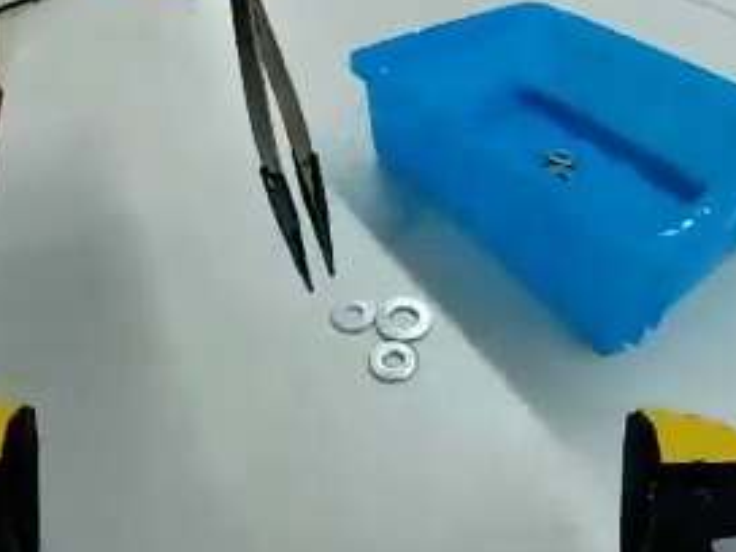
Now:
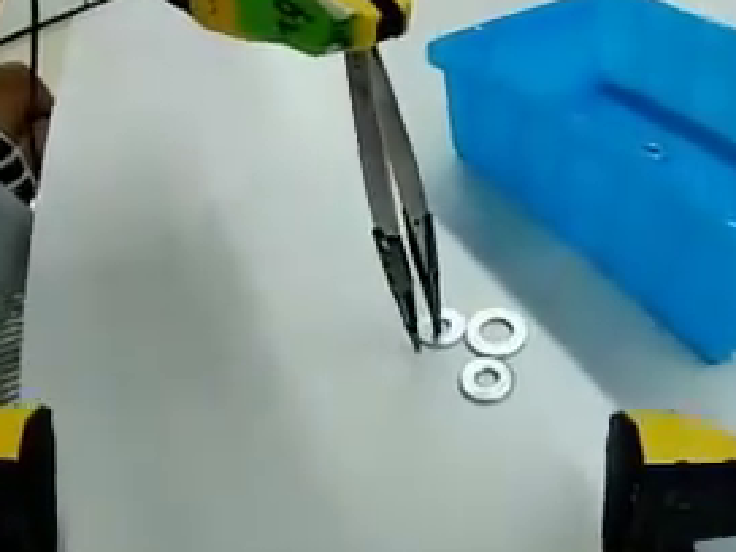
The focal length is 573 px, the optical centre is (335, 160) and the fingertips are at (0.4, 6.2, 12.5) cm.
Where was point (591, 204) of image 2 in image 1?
[498, 203]
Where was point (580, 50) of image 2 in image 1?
[499, 60]
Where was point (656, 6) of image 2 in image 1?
[575, 21]
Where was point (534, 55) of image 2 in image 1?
[455, 64]
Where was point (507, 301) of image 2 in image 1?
[415, 291]
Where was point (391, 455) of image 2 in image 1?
[306, 430]
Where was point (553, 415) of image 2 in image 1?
[454, 396]
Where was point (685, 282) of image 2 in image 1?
[582, 277]
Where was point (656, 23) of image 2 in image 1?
[574, 36]
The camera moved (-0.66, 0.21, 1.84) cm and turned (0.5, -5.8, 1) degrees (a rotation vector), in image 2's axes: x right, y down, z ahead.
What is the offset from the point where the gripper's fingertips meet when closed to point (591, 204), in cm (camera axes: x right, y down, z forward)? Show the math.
Same point in image 1: (498, 203)
Lens distortion: too large to triangulate
Depth by eye: about 17.0 cm
Right of the camera: about 8.2 cm
Down from the camera: about 1.4 cm
From the fingertips = (right, down, depth) - fingertips = (8.2, 1.4, 17.0) - (0.4, 6.2, 12.5) = (7.8, -4.8, 4.5) cm
Between the fingers? no
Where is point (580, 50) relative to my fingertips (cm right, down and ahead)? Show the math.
Same point in image 1: (499, 60)
Lens distortion: too large to triangulate
Depth by eye: about 26.6 cm
Right of the camera: about 12.3 cm
Down from the camera: about -5.6 cm
From the fingertips = (right, down, depth) - fingertips = (12.3, -5.6, 26.6) - (0.4, 6.2, 12.5) = (11.9, -11.8, 14.1) cm
Between the fingers? no
